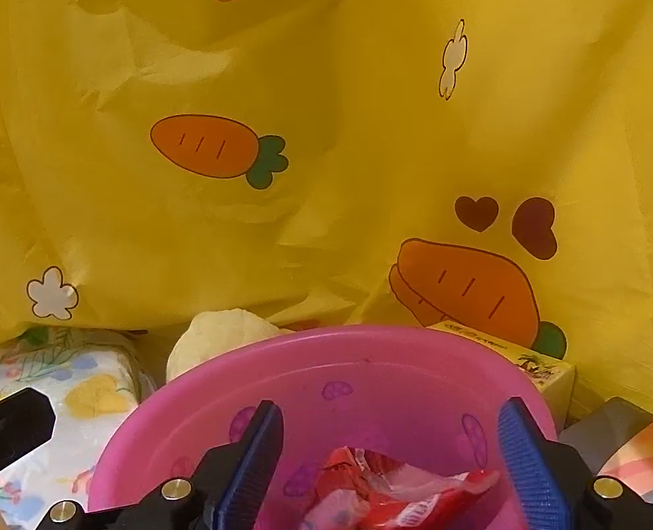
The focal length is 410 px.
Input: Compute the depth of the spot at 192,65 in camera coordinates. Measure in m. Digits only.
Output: 0.427
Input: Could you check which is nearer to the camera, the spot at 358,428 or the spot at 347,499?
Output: spot at 347,499
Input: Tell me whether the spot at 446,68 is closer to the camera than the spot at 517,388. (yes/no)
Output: No.
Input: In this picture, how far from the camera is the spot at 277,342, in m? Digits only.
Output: 0.300
